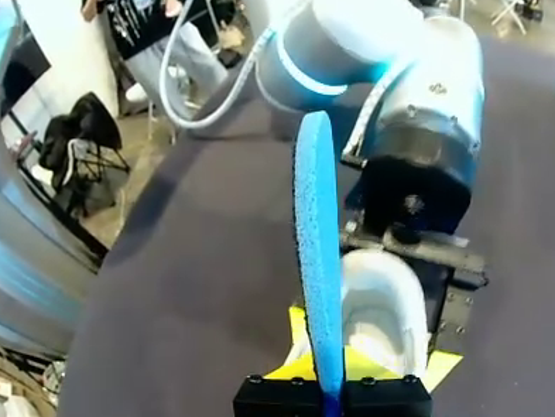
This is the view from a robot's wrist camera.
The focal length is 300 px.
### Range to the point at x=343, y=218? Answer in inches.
roughly 11 inches

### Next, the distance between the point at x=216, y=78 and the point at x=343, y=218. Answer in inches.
roughly 59 inches

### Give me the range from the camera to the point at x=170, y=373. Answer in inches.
roughly 9 inches

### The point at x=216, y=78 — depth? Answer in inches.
roughly 60 inches

